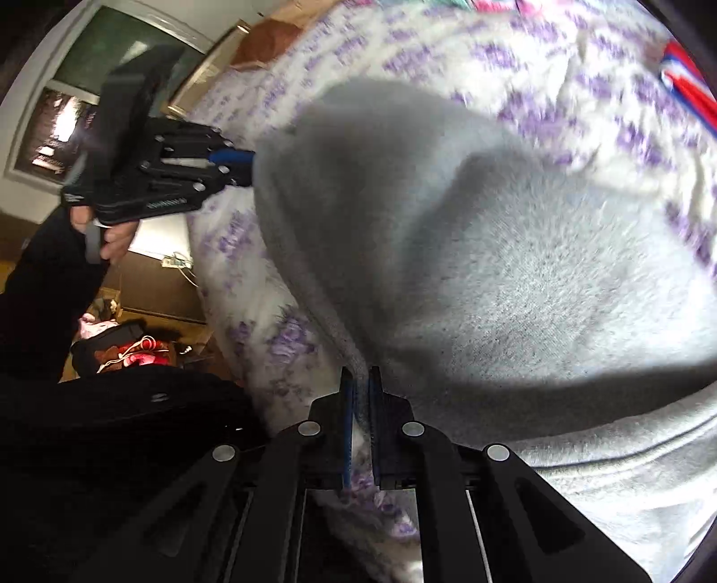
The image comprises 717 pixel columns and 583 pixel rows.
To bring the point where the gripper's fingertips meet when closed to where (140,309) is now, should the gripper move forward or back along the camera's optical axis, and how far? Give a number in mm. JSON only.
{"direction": "forward", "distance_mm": 835}

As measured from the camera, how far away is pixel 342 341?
0.422 feet

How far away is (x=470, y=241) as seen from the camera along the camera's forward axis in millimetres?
114

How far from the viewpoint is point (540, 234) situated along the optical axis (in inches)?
3.94

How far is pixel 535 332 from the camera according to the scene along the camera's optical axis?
3.93 inches

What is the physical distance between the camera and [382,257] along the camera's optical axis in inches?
5.25

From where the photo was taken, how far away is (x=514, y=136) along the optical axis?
11.7cm

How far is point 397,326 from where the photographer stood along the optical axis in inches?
4.92

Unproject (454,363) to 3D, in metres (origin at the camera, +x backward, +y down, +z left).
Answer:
(-0.115, 0.026, -0.042)

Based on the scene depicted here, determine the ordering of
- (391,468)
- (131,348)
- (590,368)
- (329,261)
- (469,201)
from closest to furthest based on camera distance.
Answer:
(391,468)
(590,368)
(469,201)
(329,261)
(131,348)

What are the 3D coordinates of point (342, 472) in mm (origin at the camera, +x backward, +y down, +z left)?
(-62, 43, 4)

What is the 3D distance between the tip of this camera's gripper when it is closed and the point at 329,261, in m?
0.066

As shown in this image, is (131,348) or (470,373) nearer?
(470,373)

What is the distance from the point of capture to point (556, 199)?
0.311ft

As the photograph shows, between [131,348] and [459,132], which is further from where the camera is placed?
[131,348]

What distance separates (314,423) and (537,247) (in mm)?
111

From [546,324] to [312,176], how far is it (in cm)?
15.8

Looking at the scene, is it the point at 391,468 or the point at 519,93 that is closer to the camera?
the point at 391,468

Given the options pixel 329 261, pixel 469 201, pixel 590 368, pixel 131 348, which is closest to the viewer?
pixel 590 368

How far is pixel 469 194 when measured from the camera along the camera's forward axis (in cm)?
11.8

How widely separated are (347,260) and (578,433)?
142 millimetres

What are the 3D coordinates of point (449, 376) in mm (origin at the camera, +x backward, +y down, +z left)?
(-116, 32, -40)

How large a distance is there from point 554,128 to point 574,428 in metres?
0.164

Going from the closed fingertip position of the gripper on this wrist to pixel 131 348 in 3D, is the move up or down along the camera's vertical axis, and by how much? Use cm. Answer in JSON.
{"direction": "down", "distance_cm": 14.8}

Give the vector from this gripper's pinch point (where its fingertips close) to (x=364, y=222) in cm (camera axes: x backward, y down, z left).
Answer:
(-1.0, -8.0, -0.1)

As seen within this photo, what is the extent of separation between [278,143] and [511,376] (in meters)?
0.219
